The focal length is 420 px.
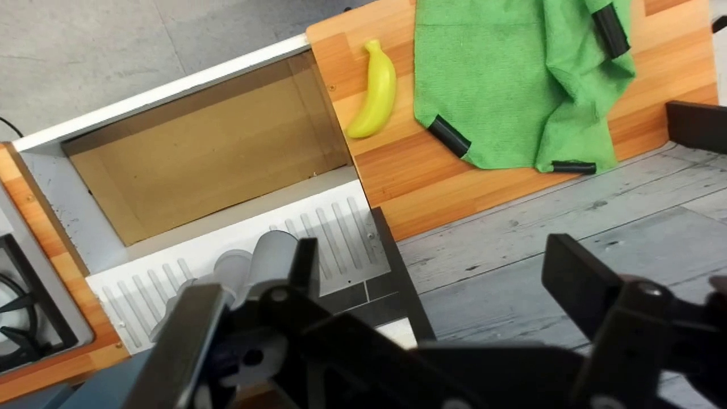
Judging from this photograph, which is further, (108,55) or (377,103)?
(108,55)

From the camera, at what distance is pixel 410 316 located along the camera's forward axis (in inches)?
10.04

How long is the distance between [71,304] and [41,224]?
0.09m

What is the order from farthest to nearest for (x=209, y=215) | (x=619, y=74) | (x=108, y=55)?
(x=108, y=55) > (x=209, y=215) > (x=619, y=74)

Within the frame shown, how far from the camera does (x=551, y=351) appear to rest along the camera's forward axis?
0.310 feet

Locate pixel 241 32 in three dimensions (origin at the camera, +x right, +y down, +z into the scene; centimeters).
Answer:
(-26.5, -37.4, 90.6)

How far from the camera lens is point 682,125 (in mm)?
421

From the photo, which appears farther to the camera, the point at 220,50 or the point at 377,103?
the point at 220,50

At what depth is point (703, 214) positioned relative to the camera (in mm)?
316

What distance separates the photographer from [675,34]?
1.362 feet

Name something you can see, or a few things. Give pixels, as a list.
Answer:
- faucet (271, 256)

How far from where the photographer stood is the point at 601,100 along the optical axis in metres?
0.41

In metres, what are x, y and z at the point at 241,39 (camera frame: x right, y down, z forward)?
(-0.266, -0.361, 0.909)

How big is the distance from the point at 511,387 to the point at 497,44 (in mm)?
387

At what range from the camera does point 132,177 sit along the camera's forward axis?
0.51 m

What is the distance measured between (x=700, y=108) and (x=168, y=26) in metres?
0.94

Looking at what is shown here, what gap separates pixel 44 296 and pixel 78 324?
0.151 feet

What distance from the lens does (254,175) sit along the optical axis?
20.91 inches
